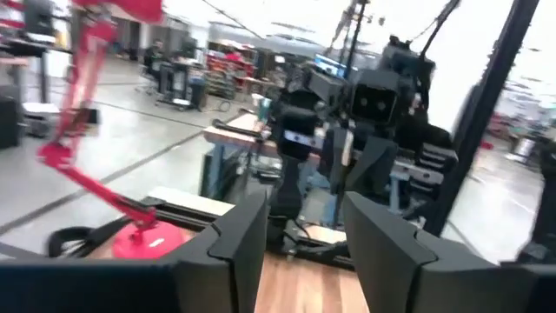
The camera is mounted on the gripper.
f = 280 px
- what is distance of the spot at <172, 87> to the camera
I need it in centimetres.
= 575.9
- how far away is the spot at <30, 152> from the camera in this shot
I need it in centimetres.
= 282.8
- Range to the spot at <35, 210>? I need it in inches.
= 78.7
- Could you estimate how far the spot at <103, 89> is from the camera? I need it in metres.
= 5.398
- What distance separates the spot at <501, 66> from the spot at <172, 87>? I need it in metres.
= 5.988
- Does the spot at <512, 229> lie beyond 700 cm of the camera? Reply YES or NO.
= NO
